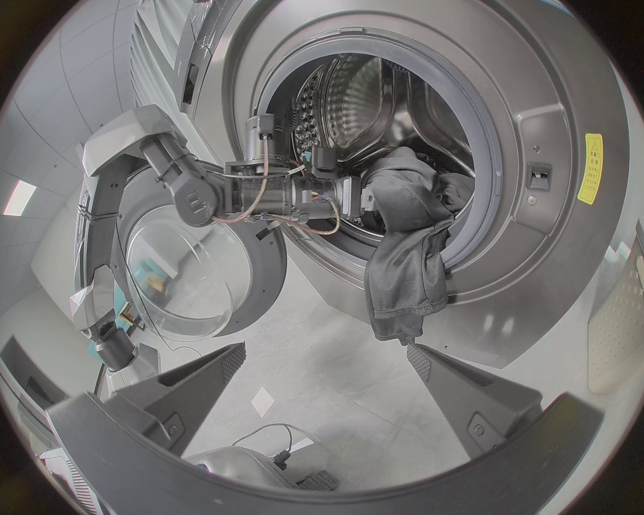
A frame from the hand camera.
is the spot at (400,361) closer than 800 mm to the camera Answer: Yes
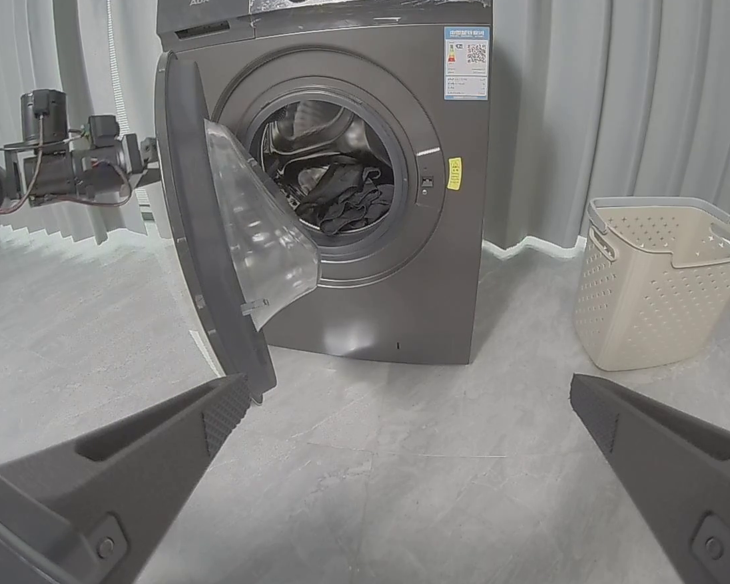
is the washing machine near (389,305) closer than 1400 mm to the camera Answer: Yes
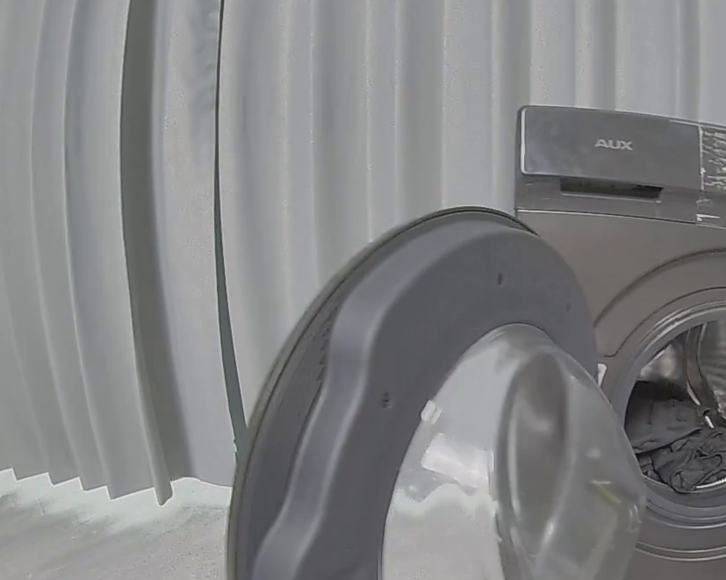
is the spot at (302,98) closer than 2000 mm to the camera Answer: Yes
